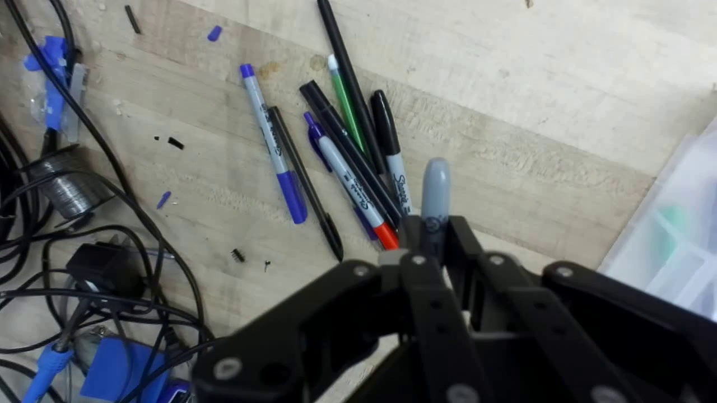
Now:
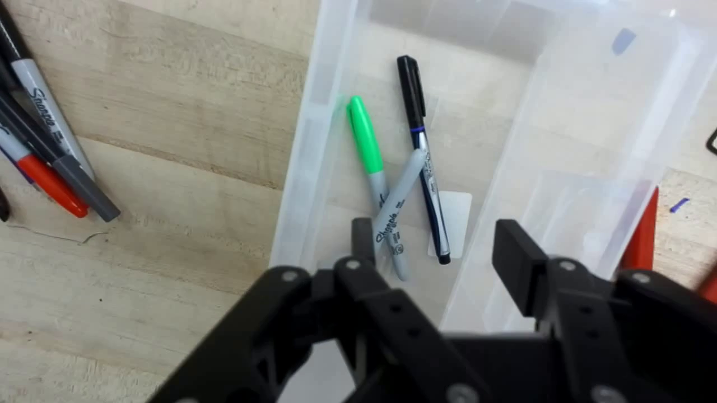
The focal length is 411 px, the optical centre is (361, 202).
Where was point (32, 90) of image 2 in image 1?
[399, 177]
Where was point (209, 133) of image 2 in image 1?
[523, 216]
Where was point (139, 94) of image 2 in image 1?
[474, 182]
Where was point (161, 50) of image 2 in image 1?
[504, 151]
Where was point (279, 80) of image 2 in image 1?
[598, 182]
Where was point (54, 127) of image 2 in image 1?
[405, 204]
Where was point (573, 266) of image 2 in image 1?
on the gripper
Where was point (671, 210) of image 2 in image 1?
out of view
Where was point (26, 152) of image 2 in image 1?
[382, 221]
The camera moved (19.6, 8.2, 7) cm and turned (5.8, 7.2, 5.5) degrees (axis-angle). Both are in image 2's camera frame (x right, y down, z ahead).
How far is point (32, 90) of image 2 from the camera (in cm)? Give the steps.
Match in image 1: (399, 177)
Lens distortion: small
With the camera's turn undone = (399, 177) rotated by (-5.8, -7.2, -5.5) degrees = (347, 218)
Parallax in x = 347 − 32 = 315 px
Pixels from centre = 347 − 361 = -14 px
Depth = (focal length × move right − pixels from centre × move ahead) / parallax = (411 × 19.6 − (-14) × 7) / 315 = (8055.6 − (-98)) / 315 = 8153.6 / 315 = 25.9 cm
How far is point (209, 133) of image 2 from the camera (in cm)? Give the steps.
Match in image 1: (523, 216)
Lens distortion: small
With the camera's turn undone = (523, 216) rotated by (-5.8, -7.2, -5.5) degrees = (469, 244)
Parallax in x = 469 − 209 = 260 px
Pixels from centre = 469 − 361 = 108 px
Depth = (focal length × move right − pixels from centre × move ahead) / parallax = (411 × 19.6 − 108 × 7) / 260 = (8055.6 − 756) / 260 = 7299.6 / 260 = 28.1 cm
